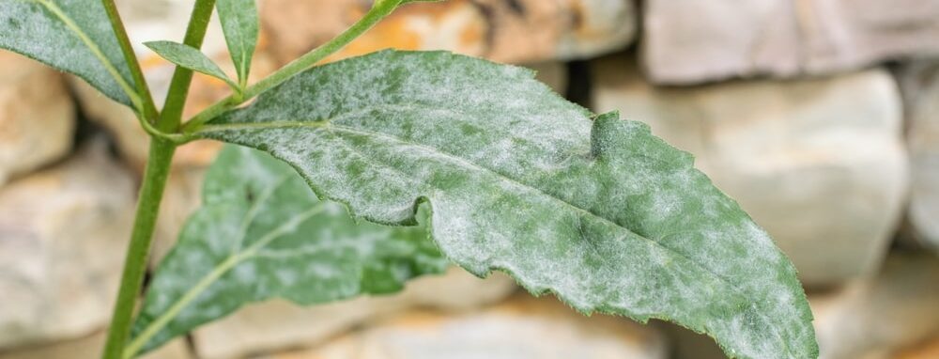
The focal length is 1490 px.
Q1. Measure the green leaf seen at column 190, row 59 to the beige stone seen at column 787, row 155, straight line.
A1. 0.507 metres

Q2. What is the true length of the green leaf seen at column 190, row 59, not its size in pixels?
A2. 0.019 metres

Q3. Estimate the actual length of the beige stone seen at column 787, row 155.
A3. 0.166 metres

